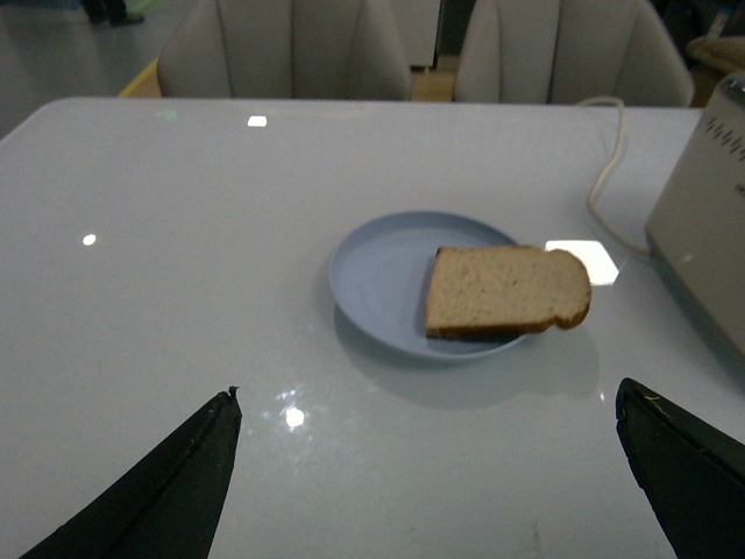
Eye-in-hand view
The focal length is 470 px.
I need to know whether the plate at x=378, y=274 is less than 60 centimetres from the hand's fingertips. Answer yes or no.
Yes.

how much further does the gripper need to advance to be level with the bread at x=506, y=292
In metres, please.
It's 0.261 metres.

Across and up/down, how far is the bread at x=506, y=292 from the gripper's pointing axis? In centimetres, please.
Go 10.5 centimetres right and 13.3 centimetres down.

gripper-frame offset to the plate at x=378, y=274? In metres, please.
Move 0.003 metres left, 0.150 metres down and 0.326 metres forward.

